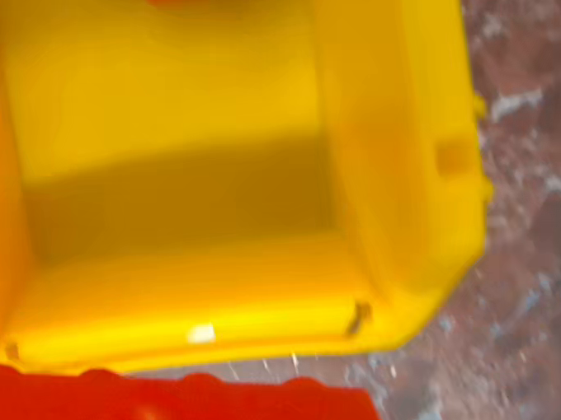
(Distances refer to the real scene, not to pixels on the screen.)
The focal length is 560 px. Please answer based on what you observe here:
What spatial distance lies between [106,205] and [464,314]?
0.121 m

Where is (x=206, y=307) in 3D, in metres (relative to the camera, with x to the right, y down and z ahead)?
(-0.021, 0.024, 0.145)

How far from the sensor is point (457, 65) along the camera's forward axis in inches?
4.22

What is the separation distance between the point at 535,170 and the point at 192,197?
10.4cm

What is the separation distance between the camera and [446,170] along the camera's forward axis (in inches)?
4.36

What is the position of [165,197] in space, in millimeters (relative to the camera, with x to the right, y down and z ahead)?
(-39, -4, 177)

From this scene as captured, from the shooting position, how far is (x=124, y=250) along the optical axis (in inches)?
7.02

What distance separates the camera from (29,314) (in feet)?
0.479

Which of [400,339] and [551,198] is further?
[551,198]

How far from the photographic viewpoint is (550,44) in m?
0.188

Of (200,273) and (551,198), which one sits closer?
(200,273)

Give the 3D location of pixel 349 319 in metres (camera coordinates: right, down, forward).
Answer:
(0.015, 0.026, 0.151)

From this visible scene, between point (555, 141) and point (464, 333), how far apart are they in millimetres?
62

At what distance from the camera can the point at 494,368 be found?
20.8cm

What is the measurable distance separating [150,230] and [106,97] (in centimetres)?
4.3

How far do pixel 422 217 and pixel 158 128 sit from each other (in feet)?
0.299

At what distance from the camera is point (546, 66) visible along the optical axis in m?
0.189

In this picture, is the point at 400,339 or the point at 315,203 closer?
the point at 400,339

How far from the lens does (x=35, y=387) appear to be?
64mm

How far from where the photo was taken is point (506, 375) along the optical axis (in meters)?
0.209
